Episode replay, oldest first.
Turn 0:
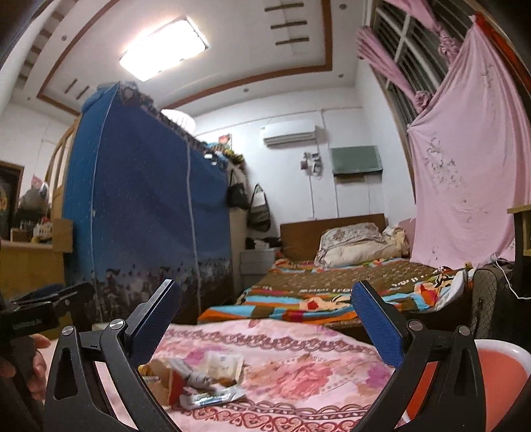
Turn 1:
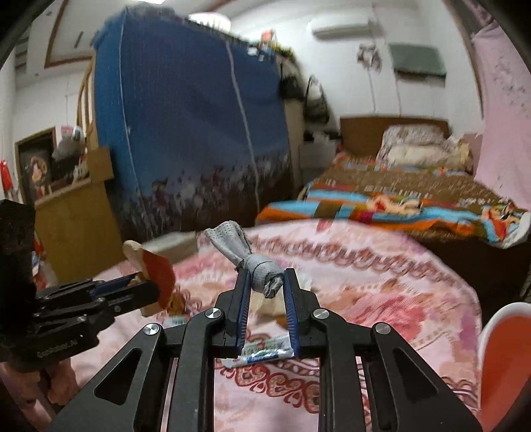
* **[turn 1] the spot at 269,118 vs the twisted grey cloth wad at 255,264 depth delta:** 139 cm
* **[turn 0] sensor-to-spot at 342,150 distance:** 258 cm
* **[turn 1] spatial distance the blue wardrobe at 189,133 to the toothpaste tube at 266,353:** 98 cm
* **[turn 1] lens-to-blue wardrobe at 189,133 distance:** 89 cm
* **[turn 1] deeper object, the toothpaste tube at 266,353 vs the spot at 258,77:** The spot at 258,77
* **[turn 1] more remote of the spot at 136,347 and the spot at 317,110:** The spot at 317,110
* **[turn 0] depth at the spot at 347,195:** 259 cm
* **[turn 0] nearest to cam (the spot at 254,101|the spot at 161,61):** The spot at 161,61
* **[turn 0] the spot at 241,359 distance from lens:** 26 cm
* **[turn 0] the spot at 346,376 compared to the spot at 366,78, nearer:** The spot at 346,376
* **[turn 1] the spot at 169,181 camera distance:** 84 cm
